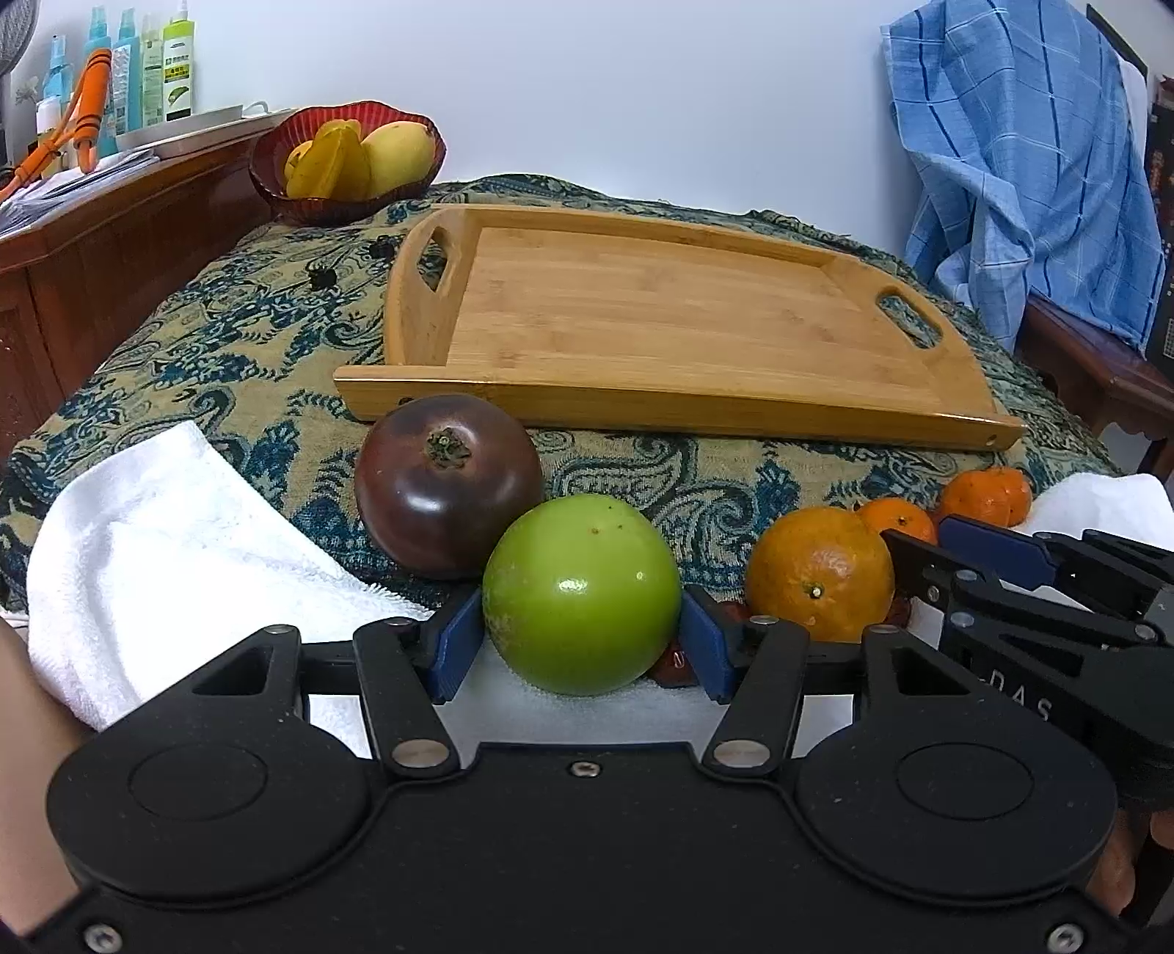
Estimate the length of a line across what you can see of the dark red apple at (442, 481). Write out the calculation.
Physical size ≈ 6.2 cm
Edge pixels: (384, 550), (502, 411)
Size in pixels = sqrt((502 - 384)^2 + (550 - 411)^2) = 182 px
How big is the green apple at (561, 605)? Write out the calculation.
Physical size ≈ 5.2 cm
Edge pixels: (495, 644), (667, 546)
Size in pixels = sqrt((667 - 495)^2 + (644 - 546)^2) = 198 px
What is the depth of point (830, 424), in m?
0.248
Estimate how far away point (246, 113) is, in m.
0.567
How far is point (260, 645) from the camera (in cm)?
8.3
